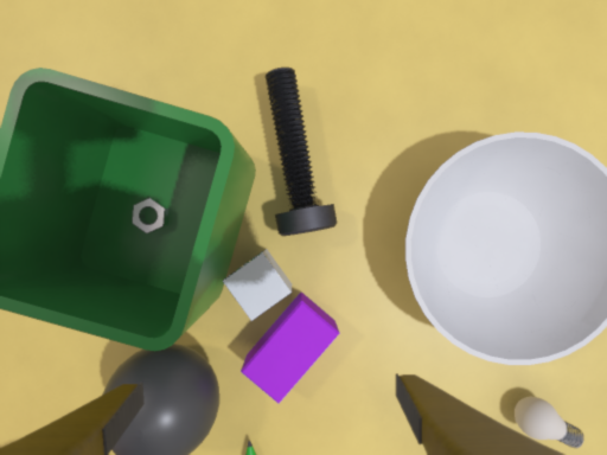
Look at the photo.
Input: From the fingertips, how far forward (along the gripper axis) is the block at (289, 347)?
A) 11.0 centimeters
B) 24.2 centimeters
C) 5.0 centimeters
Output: A
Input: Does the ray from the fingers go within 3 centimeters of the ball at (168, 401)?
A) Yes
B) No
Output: B
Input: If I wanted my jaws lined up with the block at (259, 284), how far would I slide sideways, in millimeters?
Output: Left by 15 millimeters.
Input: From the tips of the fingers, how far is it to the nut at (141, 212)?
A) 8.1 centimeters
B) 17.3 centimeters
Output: B
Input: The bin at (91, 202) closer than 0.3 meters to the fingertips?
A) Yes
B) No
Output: A
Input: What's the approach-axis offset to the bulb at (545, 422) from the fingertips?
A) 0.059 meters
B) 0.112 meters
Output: B
